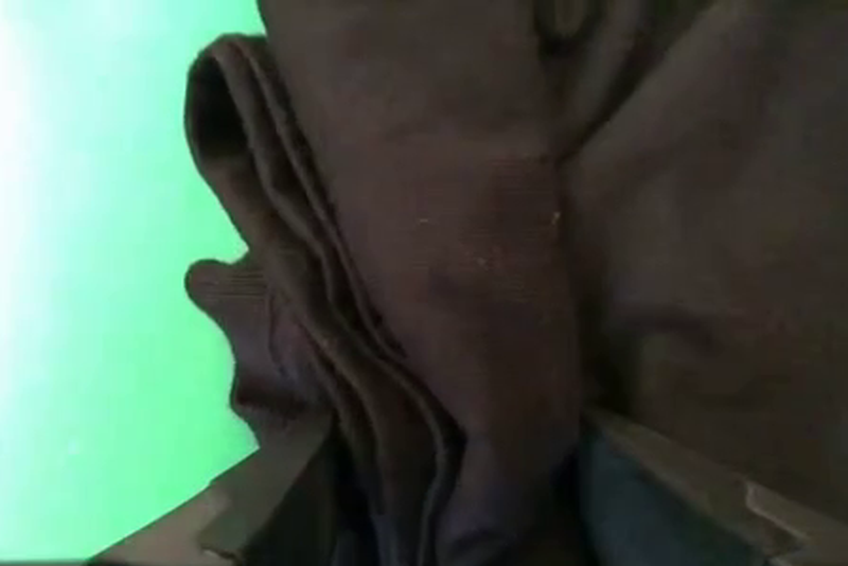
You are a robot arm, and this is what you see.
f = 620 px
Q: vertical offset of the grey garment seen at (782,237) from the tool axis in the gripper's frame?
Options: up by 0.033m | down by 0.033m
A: up by 0.033m
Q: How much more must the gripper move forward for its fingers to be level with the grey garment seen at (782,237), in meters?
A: 0.022m
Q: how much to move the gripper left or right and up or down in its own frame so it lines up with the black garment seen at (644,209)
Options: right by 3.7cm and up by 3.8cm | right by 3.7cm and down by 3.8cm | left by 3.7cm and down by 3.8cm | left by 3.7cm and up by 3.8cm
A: right by 3.7cm and up by 3.8cm
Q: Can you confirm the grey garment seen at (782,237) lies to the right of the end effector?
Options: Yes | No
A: Yes
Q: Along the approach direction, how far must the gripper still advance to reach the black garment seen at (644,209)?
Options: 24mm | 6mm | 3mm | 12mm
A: 24mm
